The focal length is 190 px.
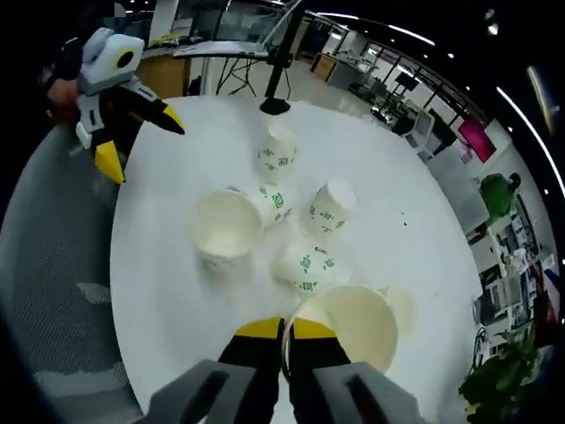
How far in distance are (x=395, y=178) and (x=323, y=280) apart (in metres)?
0.492

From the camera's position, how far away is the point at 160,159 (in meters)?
0.283

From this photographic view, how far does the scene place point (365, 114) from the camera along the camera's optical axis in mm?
3264

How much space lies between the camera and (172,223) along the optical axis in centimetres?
23.2

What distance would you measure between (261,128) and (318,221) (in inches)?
11.22

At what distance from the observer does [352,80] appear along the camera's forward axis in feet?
11.829

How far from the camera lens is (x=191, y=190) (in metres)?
0.271

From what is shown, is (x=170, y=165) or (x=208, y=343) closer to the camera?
(x=208, y=343)

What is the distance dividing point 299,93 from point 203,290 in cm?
324.4

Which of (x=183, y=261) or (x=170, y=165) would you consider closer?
(x=183, y=261)

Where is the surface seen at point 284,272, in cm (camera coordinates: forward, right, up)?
(21.0, 0.3, -7.0)

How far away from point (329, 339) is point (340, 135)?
57.1 centimetres

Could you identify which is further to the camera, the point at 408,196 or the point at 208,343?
the point at 408,196

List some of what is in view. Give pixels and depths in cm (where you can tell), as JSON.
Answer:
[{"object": "lifted paper cup", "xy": [350, 326]}, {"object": "white counter", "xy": [167, 292], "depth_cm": 18.2}]

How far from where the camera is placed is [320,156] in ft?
1.398

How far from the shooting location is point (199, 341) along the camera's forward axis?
16.4 cm

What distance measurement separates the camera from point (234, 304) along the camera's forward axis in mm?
203

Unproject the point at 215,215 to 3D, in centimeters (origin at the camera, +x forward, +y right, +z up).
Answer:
(18.9, -7.0, -0.3)
